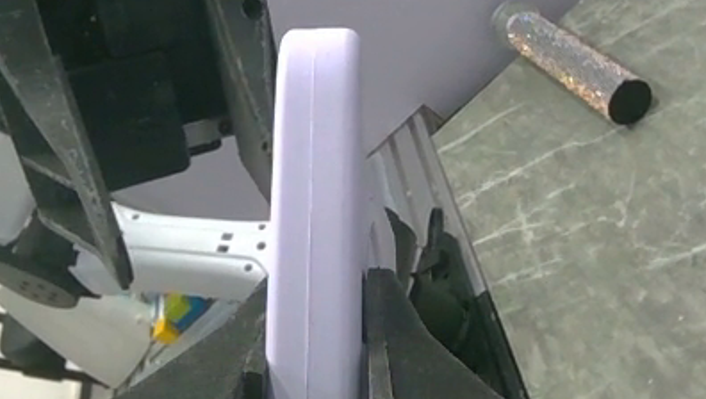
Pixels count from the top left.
distance from the surface at 147,305 to the surface at 145,168 is roughly 82.7 cm
In this image, the depth of the surface at 459,339 is roughly 59.5 cm.
The surface at 147,305 sits 108.5 cm from the camera.
